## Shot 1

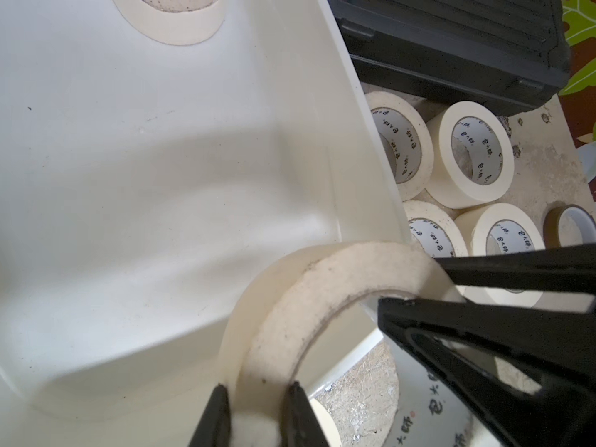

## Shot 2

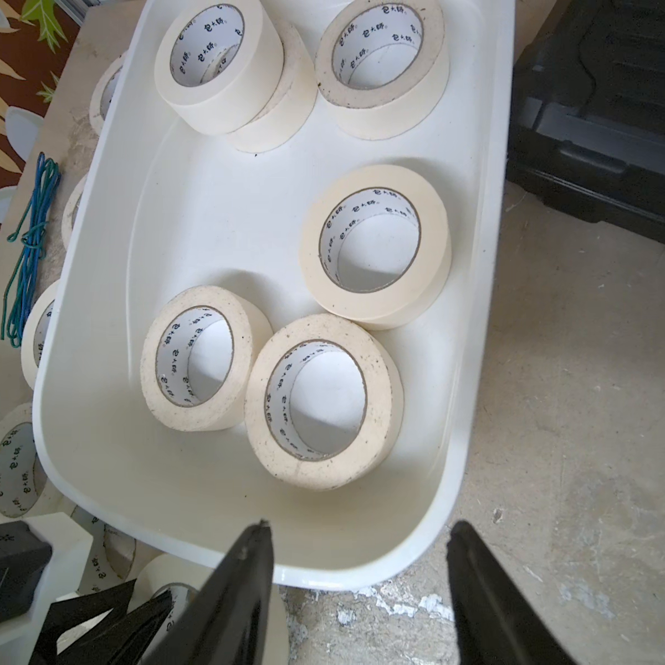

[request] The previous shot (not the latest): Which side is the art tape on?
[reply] right
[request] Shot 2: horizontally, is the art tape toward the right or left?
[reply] left
